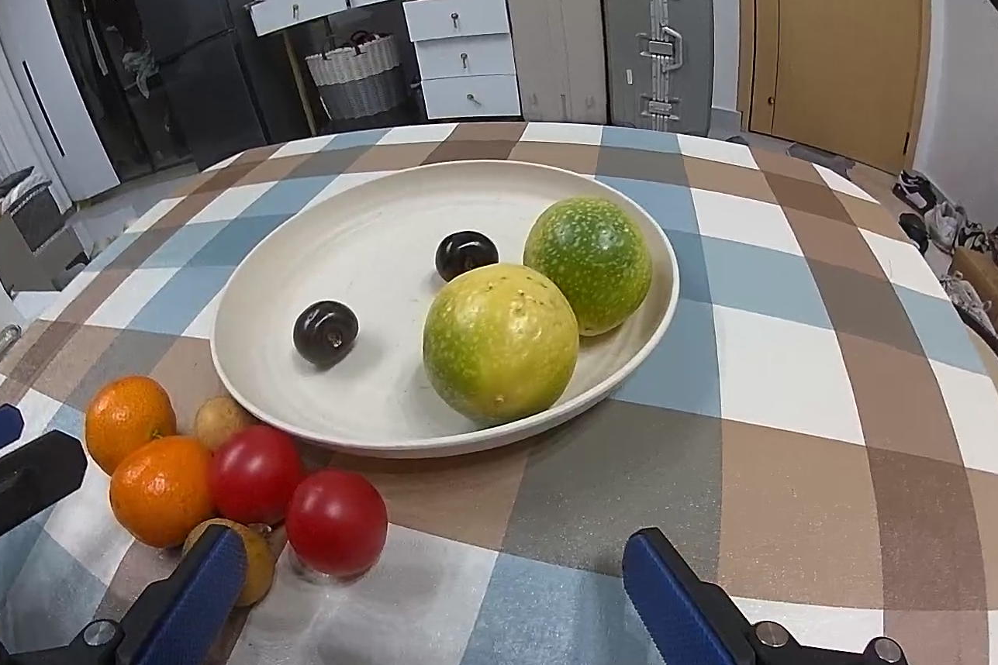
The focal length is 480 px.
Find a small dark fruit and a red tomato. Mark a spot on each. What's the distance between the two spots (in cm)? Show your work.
Small dark fruit: at (326, 328), depth ≈ 19.6 cm
Red tomato: at (335, 517), depth ≈ 12.7 cm
Difference in the image plane ≈ 6.6 cm
Depth difference = 19.6 - 12.7 = 6.9 cm
Straight-line distance = √(difference in the image plane² + depth difference²) = √(6.6² + 6.9²) = 9.5 cm
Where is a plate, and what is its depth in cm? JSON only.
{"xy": [361, 247], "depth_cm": 26.6}
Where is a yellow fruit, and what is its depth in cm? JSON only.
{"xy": [262, 563], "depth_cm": 13.8}
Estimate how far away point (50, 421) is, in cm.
23.7
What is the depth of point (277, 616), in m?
0.143
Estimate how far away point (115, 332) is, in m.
0.285
